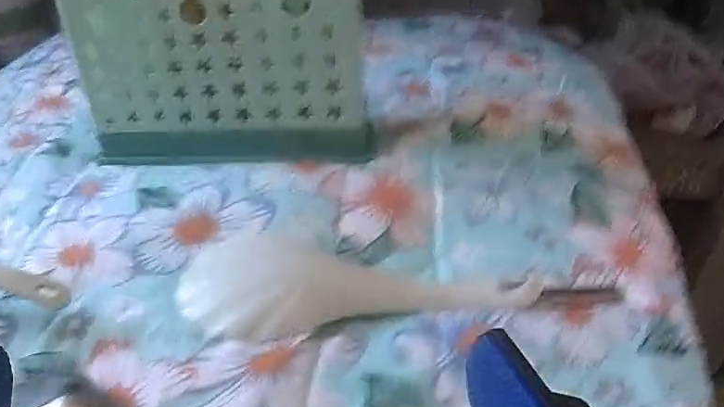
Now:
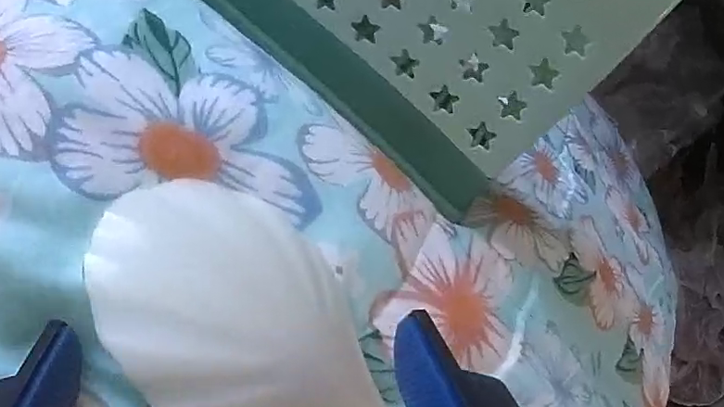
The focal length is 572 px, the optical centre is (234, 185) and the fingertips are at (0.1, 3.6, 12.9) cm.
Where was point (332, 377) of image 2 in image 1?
[328, 268]
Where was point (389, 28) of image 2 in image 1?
[251, 104]
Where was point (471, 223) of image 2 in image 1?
[377, 154]
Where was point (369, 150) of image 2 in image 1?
[289, 164]
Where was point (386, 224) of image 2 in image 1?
[316, 190]
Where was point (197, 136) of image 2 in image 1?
[199, 216]
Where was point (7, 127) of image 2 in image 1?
[116, 272]
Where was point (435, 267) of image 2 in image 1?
[360, 188]
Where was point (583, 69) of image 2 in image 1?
[342, 40]
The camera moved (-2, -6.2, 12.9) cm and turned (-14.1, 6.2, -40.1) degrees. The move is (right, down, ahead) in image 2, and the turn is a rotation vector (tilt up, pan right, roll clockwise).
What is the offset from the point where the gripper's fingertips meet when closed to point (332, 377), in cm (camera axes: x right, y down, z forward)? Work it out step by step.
Match in image 1: (328, 268)
Lens distortion: small
With the camera's turn undone = (328, 268) rotated by (14.1, -6.2, 40.1) degrees = (242, 157)
Parallax in y = 157 − 377 = -220 px
Pixels from centre = 157 − 185 = -28 px
Depth = (focal length × move down − pixels from centre × move ahead) ÷ parallax = (572 × (-6.2) − (-28) × 12.9) ÷ (-220) = (-3546.4 − (-361.2)) ÷ (-220) = -3185.2 ÷ (-220) = 14.5 cm
Right of the camera ≈ 2.6 cm
Down from the camera ≈ 5.1 cm
From the fingertips = (right, down, depth) − fingertips = (2.6, 5.1, 14.5) − (0.1, 3.6, 12.9) = (2.5, 1.5, 1.6) cm
Between the fingers? no
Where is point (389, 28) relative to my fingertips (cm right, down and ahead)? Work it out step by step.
Match in image 1: (251, 104)
Lens distortion: too large to triangulate
Estimated depth ≈ 18.8 cm
Right of the camera ≈ 5.4 cm
Down from the camera ≈ -5.4 cm
From the fingertips = (right, down, depth) − fingertips = (5.4, -5.4, 18.8) − (0.1, 3.6, 12.9) = (5.3, -9.0, 5.9) cm
Between the fingers? no
